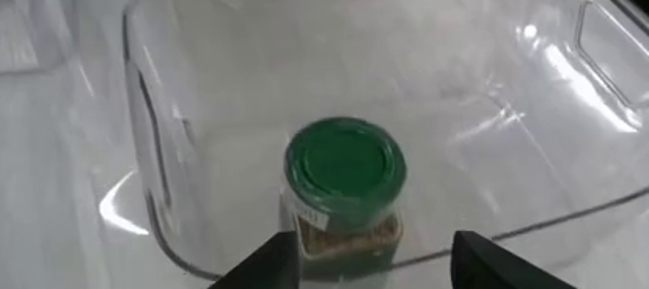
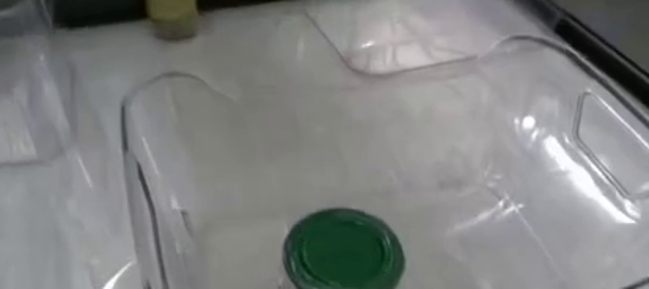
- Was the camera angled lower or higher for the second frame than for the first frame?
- higher
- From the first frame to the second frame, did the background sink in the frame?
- yes
